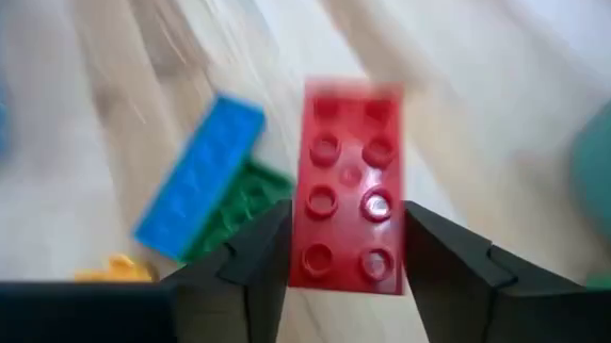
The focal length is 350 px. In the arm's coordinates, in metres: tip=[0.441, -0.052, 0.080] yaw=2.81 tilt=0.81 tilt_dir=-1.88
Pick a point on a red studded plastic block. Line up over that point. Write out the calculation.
Red studded plastic block: at (348, 183)
Spot straight below the gripper: (347, 213)
Error right in the picture ≈ 0.000 m
Error up in the picture ≈ 0.006 m
Picture right, in the arm's axes = (cos(yaw), sin(yaw)) = (cos(2.81), sin(2.81)) = (-0.946, 0.326)
Picture up, in the arm's axes = (-sin(yaw), cos(yaw)) = (-0.326, -0.946)
Move = error right × picture right + error up × picture up = 0.000 × (-0.946, 0.326) + 0.006 × (-0.326, -0.946) = (-0.002, -0.006) m
Target = tip + move = (0.441, -0.052) + (-0.002, -0.006) = (0.439, -0.058) m
Distance to move = √((-0.002)² + (-0.006)²) = 0.006 m
Lined up before the move (within 0.02 m)? 0.006 < 0.02, so yes
